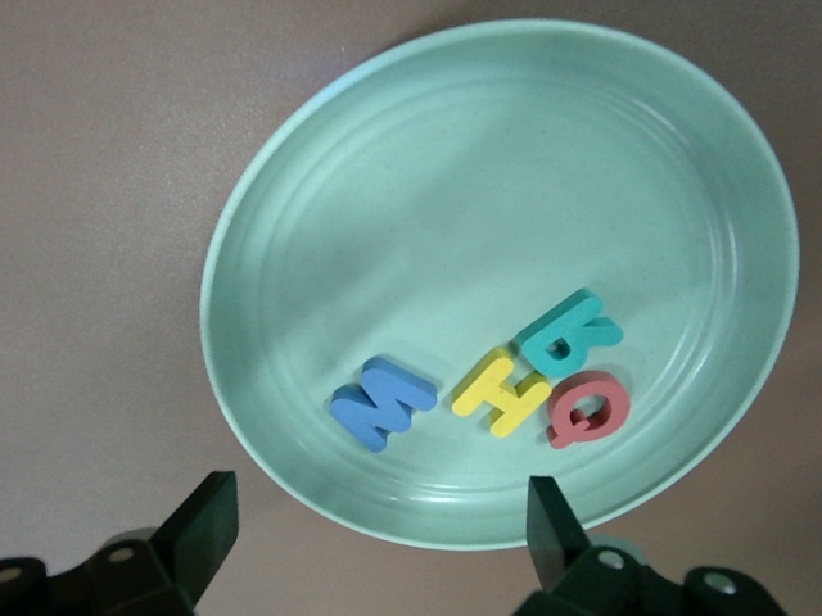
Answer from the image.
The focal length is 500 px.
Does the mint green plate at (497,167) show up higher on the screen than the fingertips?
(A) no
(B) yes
(B)
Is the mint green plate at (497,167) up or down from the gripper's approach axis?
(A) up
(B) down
(A)
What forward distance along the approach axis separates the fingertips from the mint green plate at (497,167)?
0.9cm
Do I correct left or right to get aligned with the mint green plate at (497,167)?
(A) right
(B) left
(A)
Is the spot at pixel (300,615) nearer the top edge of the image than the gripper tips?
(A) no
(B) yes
(A)
